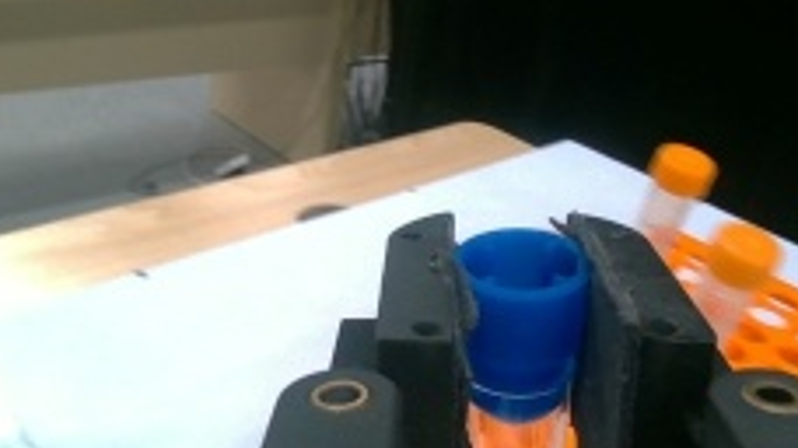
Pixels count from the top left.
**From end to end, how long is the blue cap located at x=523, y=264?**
around 26 mm

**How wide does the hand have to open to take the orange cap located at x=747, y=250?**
around 19 mm

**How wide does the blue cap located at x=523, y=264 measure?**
around 13 mm

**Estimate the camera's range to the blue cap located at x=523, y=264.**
around 107 mm

